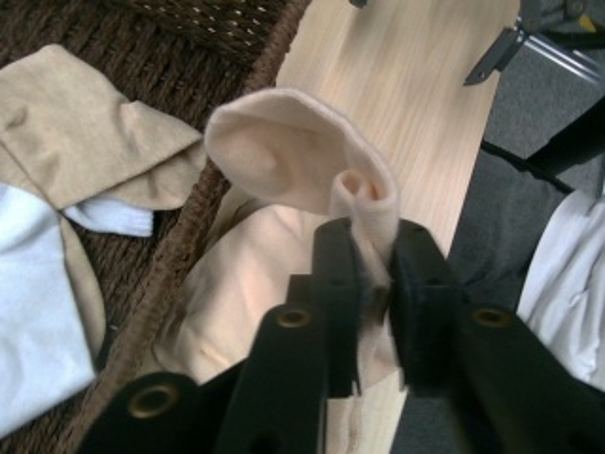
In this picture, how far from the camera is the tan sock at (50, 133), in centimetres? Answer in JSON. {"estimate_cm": 23.7}
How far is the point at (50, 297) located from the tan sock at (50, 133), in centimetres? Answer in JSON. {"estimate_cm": 9.1}
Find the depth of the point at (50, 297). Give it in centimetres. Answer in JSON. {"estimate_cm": 22.5}
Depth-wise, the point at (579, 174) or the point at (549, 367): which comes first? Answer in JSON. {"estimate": "point at (549, 367)"}
